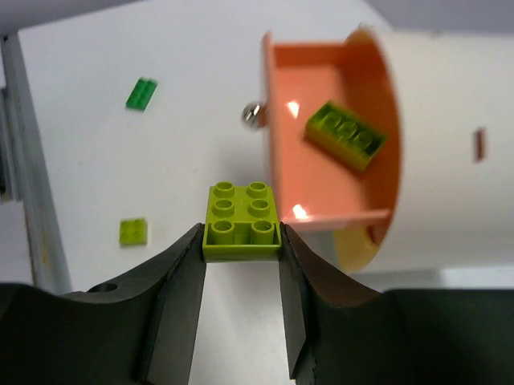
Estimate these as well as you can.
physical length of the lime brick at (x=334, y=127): 6.4 centimeters
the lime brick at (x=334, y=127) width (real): 3.8 centimeters
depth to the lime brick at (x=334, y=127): 27.2 centimeters
